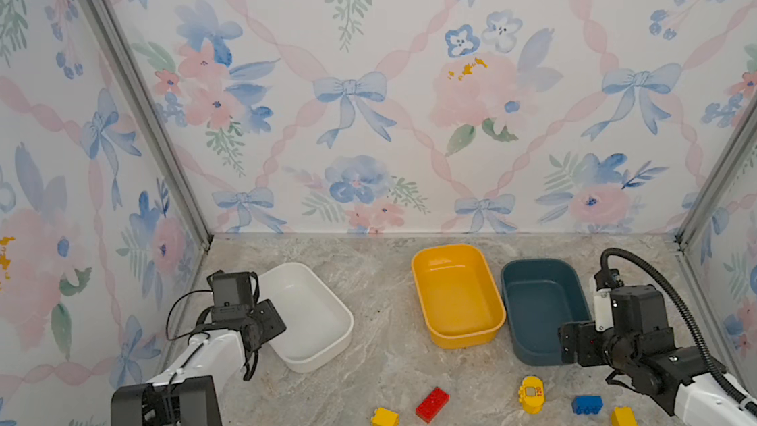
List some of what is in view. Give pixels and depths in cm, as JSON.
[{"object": "yellow rounded 120 lego", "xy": [532, 387], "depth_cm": 94.6}, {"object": "yellow square lego", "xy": [384, 420], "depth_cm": 90.9}, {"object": "yellow plastic container", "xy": [461, 302], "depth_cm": 109.2}]
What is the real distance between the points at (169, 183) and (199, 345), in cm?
61.6
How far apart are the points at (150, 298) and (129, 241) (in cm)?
13.7
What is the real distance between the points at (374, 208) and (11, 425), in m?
0.785
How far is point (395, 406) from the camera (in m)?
0.954
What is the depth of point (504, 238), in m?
1.238
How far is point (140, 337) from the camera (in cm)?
100.2
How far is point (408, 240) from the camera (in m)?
1.227
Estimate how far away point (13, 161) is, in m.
0.668
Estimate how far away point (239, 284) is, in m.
0.772
